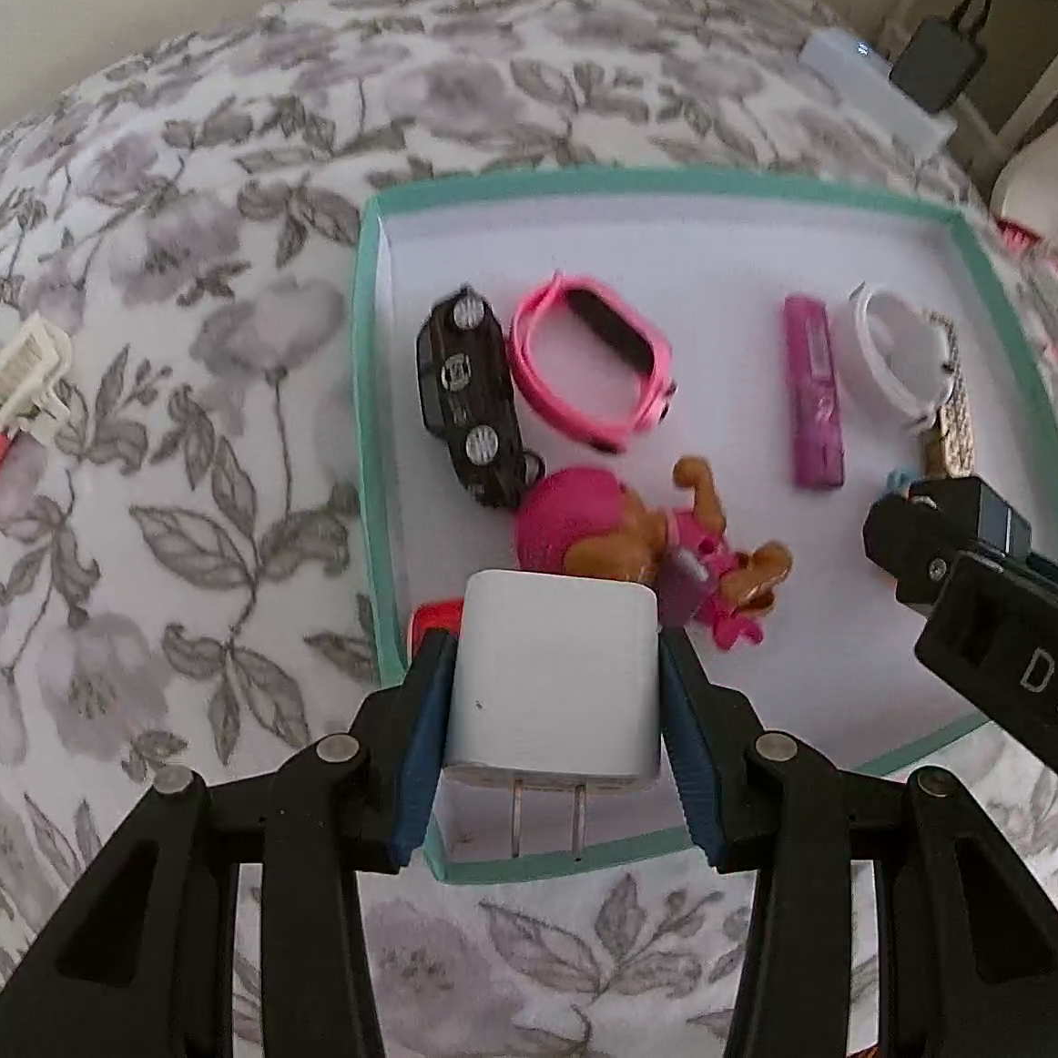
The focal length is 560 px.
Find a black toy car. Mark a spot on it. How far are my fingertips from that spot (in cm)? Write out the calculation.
Where the fingertips would meet: pixel (548, 646), depth ≈ 13.1 cm
Black toy car: pixel (468, 402), depth ≈ 16.0 cm
Ahead = object depth − fingertip depth = 16.0 − 13.1 = 2.9 cm
Right of the fingertips ≈ -2.3 cm
Down from the fingertips ≈ -6.3 cm
Distance = √(ahead² + right² + down²) = √(2.9² + (-2.3)² + (-6.3)²) = 7.3 cm
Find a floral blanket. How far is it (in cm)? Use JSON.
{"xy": [149, 595], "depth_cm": 17.0}
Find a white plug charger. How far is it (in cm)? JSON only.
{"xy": [554, 694], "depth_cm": 9.7}
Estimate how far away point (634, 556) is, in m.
0.144
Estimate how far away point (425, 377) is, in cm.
17.0
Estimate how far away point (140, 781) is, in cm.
15.1
